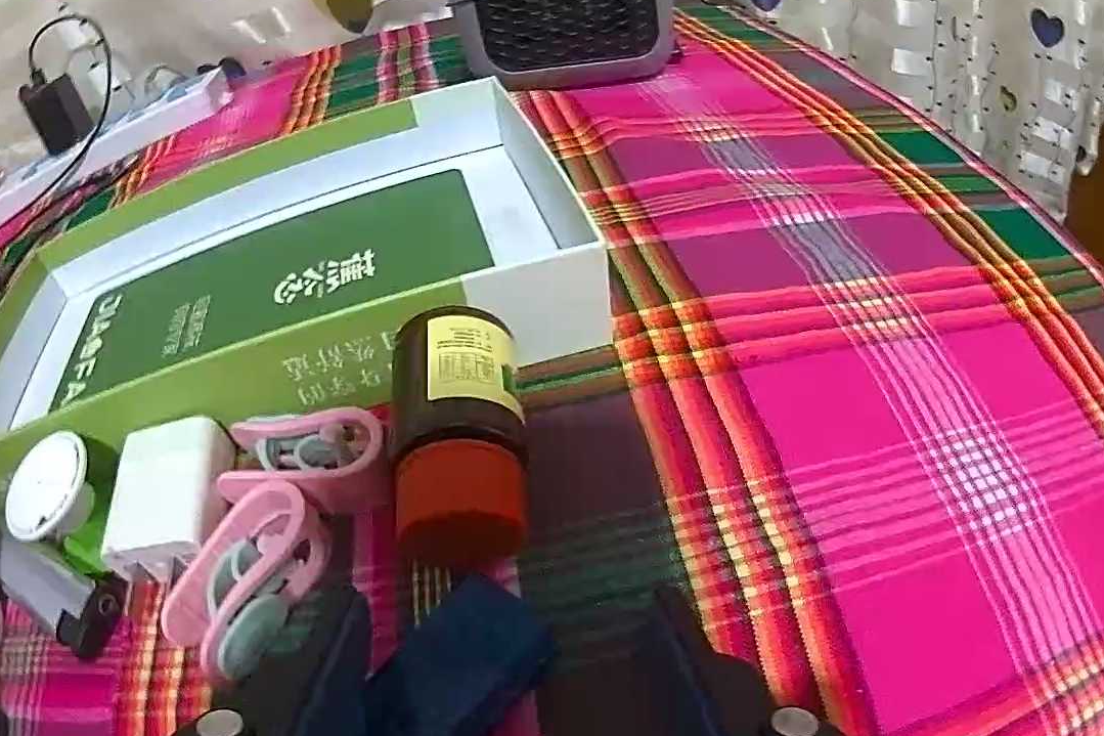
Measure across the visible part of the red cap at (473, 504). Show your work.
Physical span ≈ 2.6 cm
Opposite edges: (395, 504), (525, 504)
Span in pixels = 525 - 395 = 130 px
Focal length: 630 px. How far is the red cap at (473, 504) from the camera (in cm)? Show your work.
Depth = focal length * physical span / span in pixels = 630 * 2.6 / 130 = 12.6 cm
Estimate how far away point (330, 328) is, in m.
0.150
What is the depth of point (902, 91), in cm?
51.1
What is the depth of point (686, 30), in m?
0.371
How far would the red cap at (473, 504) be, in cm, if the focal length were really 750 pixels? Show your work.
Depth = focal length * physical span / span in pixels = 750 * 2.6 / 130 = 15.0 cm
